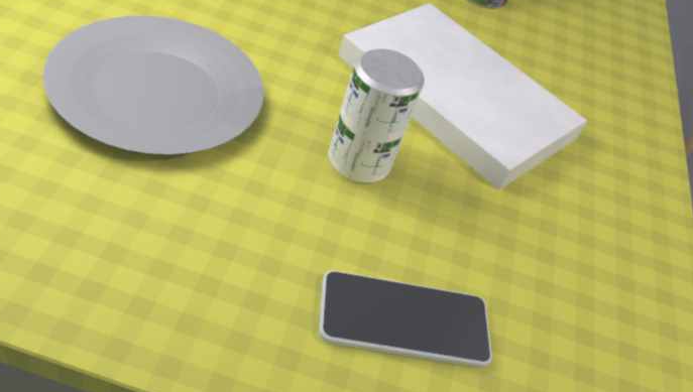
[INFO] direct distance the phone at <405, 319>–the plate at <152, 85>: 358 millimeters.
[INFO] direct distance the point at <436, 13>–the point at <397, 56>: 272 millimeters.
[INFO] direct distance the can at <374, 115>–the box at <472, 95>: 202 millimeters.
